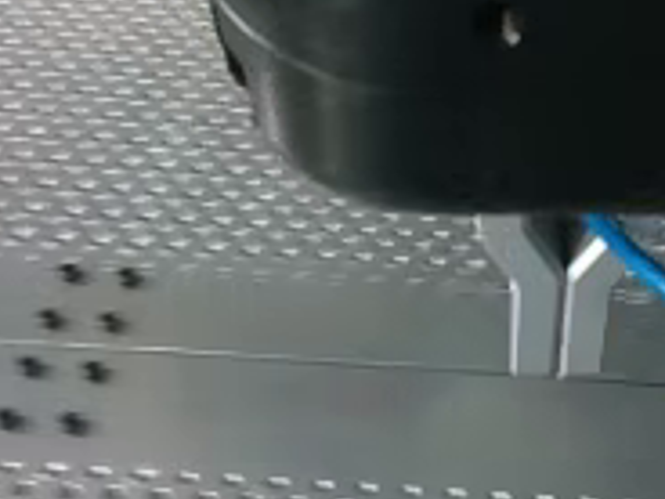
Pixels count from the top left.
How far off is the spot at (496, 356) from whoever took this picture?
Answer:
~0.538m
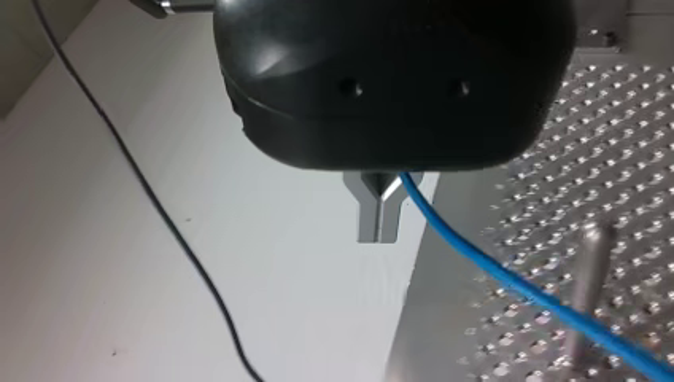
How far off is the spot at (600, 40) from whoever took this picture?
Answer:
~0.421m
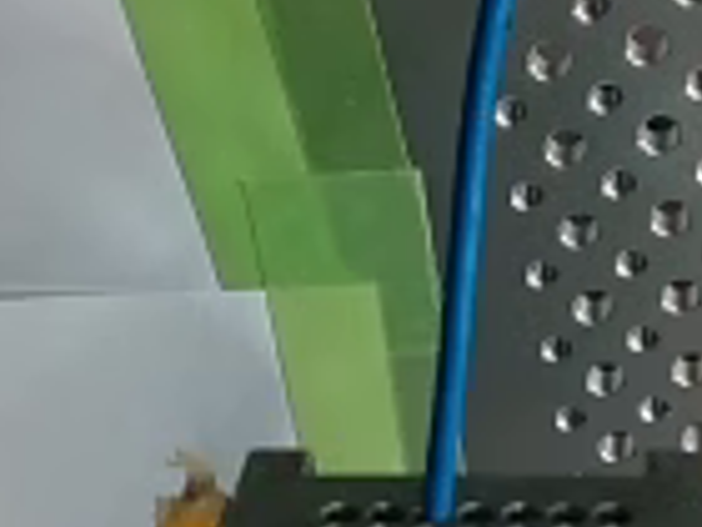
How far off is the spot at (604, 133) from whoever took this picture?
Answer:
~0.318m
